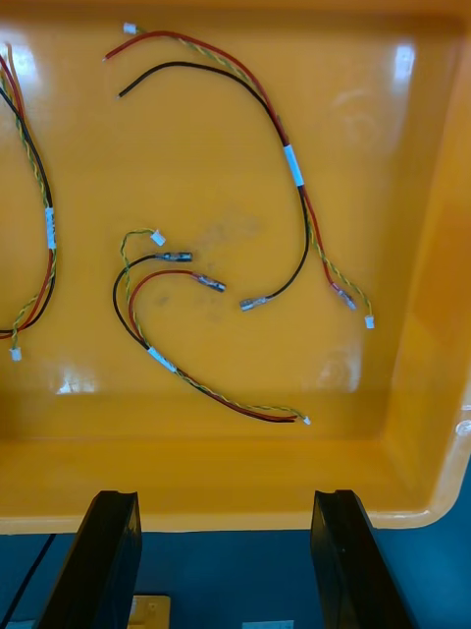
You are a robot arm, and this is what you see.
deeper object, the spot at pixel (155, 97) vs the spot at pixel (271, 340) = The spot at pixel (271, 340)
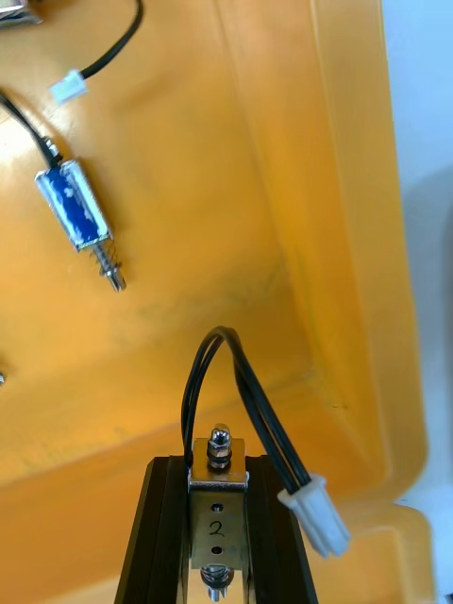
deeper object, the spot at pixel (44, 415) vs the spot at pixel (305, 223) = The spot at pixel (44, 415)
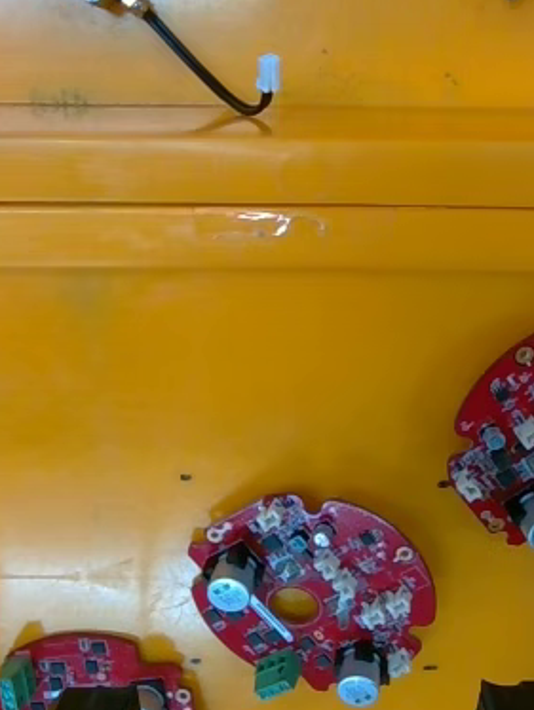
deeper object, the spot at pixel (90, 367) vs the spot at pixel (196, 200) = The spot at pixel (90, 367)
